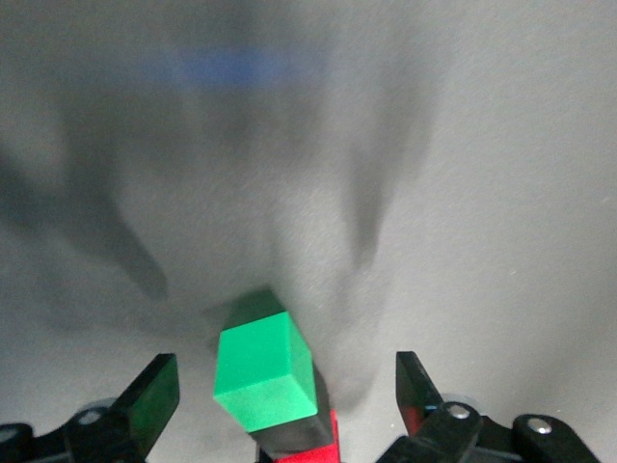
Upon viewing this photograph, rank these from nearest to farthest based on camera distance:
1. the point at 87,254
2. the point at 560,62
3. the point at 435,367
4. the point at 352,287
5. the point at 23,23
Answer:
the point at 23,23 → the point at 560,62 → the point at 87,254 → the point at 352,287 → the point at 435,367

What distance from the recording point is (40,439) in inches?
4.10

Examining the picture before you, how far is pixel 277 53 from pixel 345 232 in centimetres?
7.2

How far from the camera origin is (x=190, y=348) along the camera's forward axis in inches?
7.24

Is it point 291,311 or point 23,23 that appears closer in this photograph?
point 23,23

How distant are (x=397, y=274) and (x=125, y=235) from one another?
114 mm

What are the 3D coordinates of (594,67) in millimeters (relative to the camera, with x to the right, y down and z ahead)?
(92, -55, 121)

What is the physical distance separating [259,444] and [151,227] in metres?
0.112

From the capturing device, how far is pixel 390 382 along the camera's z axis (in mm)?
223

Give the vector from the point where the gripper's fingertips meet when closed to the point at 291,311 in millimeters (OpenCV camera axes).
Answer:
(1, -27, 12)

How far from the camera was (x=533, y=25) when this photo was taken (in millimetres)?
111

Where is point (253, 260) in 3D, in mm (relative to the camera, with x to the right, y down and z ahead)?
(-24, 10, 155)

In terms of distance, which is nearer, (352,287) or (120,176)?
(120,176)

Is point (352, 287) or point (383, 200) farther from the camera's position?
point (352, 287)

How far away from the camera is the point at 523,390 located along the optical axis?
24.7 cm

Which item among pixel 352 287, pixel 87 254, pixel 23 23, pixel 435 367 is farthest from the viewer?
pixel 435 367

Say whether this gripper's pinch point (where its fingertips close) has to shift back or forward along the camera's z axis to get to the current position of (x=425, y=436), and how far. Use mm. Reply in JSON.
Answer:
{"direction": "back", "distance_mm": 74}

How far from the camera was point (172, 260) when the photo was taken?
15.0 centimetres

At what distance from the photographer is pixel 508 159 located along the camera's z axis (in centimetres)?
13.8

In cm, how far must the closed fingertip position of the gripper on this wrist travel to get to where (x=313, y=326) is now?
2.9

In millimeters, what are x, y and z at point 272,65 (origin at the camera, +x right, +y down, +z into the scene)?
(-12, -50, 110)

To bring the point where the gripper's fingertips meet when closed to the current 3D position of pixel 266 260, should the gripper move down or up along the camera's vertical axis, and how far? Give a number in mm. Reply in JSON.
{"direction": "up", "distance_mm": 52}

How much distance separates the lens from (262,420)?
0.523 feet

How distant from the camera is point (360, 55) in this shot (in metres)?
0.111

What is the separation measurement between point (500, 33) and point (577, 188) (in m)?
0.077
